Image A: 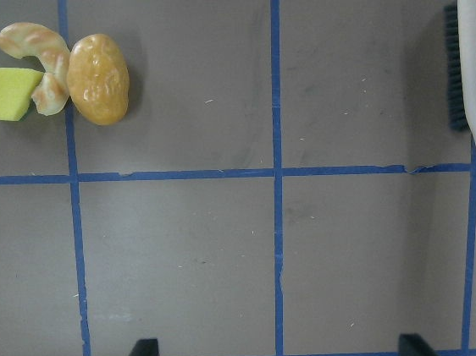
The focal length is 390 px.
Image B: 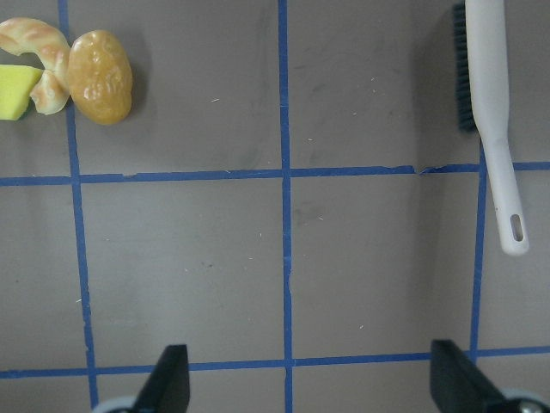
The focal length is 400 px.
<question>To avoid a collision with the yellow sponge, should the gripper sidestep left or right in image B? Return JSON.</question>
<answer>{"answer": "right"}</answer>
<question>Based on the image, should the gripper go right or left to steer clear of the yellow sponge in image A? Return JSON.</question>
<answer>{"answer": "right"}</answer>
